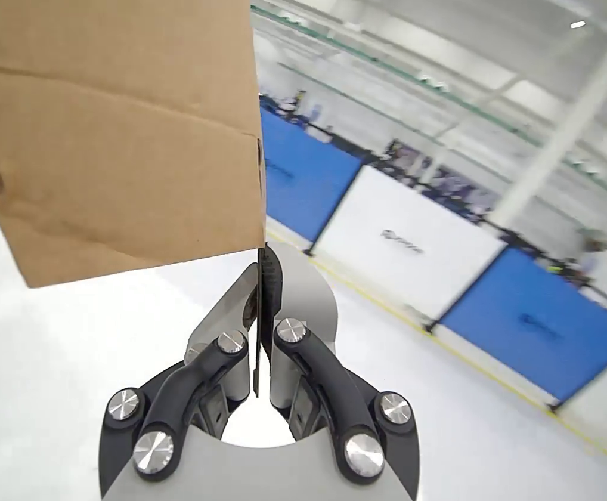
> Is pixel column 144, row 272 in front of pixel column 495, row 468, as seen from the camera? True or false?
True.
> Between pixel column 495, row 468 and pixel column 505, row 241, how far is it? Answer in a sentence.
In the real scene, pixel column 505, row 241 and pixel column 495, row 468 are separated by 182 cm, point to point.
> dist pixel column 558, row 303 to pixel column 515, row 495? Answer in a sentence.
The segment joining pixel column 558, row 303 and pixel column 515, row 495 has a length of 182 cm.
